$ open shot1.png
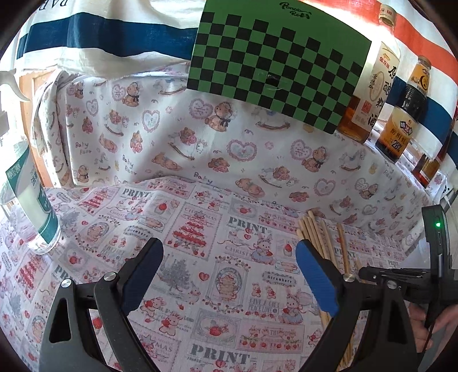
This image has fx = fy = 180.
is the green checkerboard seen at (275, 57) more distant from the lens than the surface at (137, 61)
Nope.
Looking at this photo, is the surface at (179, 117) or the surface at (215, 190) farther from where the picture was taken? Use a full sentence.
Between the surface at (179, 117) and the surface at (215, 190), the one lying at greater depth is the surface at (215, 190).
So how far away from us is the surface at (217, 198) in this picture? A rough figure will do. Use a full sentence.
Seen from the camera, the surface at (217, 198) lies at a depth of 25 centimeters.
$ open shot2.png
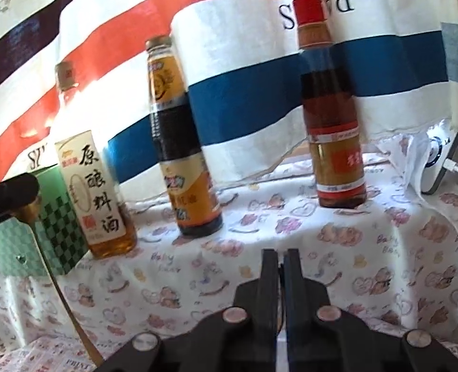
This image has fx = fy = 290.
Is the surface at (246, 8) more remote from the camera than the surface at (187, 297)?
Nope.
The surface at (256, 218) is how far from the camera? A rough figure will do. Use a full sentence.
The surface at (256, 218) lies at roughly 36 centimeters from the camera.
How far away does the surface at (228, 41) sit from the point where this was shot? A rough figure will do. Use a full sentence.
Along the camera's viewing axis, the surface at (228, 41) is 25 centimeters out.
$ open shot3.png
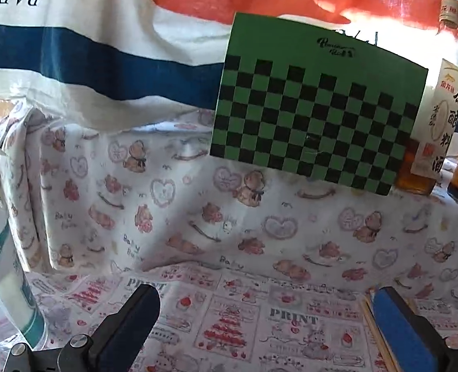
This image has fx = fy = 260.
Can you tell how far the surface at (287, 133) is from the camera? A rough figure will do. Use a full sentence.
As far as I can tell, the surface at (287, 133) is 21 centimeters from the camera.
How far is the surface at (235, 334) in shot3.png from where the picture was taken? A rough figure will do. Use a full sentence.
The photo places the surface at (235, 334) in shot3.png at a depth of 21 centimeters.
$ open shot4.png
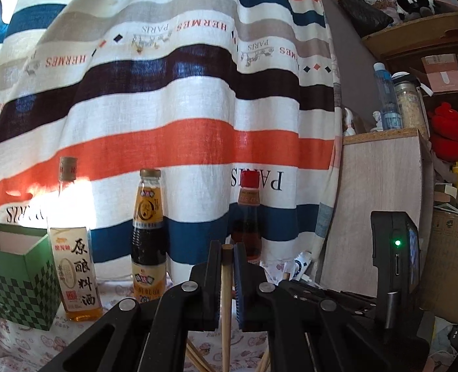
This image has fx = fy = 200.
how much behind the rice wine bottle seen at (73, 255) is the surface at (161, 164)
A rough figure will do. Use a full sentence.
In this image, the surface at (161, 164) is behind the rice wine bottle seen at (73, 255) by roughly 9 centimeters.
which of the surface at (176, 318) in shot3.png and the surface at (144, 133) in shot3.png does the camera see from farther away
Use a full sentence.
From the camera's viewpoint, the farther of the surface at (176, 318) in shot3.png and the surface at (144, 133) in shot3.png is the surface at (144, 133) in shot3.png.
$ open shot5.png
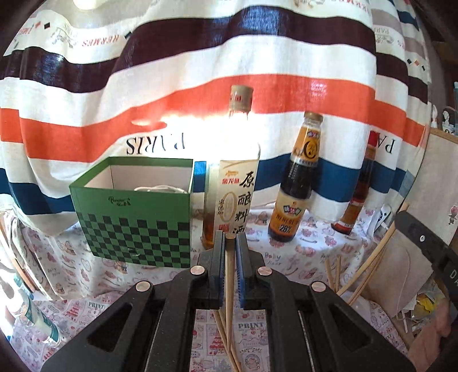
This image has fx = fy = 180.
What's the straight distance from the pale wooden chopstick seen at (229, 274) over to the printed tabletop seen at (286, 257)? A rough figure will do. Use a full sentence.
The distance of the pale wooden chopstick seen at (229, 274) from the printed tabletop seen at (286, 257) is about 20 centimeters.
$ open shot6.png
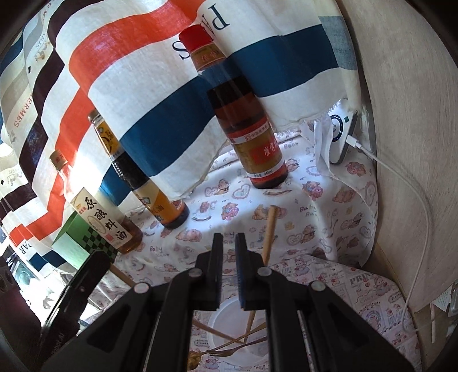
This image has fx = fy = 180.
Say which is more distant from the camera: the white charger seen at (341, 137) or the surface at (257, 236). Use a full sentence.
Of the white charger seen at (341, 137) and the surface at (257, 236), the camera is farther from the surface at (257, 236).
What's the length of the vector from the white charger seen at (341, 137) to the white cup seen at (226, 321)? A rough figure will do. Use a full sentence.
The estimated distance from the white cup seen at (226, 321) to the white charger seen at (341, 137) is 29 centimeters.
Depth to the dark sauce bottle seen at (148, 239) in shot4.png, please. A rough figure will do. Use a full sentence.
Measured from the camera, the dark sauce bottle seen at (148, 239) in shot4.png is 27 centimeters away.
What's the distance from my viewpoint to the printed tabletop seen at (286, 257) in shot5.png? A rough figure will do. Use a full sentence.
The z-distance from the camera to the printed tabletop seen at (286, 257) in shot5.png is 29 centimeters.
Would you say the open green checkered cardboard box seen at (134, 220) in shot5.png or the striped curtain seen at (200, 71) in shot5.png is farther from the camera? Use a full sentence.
Ranking the open green checkered cardboard box seen at (134, 220) in shot5.png and the striped curtain seen at (200, 71) in shot5.png by depth, the farther comes out as the striped curtain.
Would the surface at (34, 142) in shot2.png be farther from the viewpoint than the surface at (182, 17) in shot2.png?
Yep.
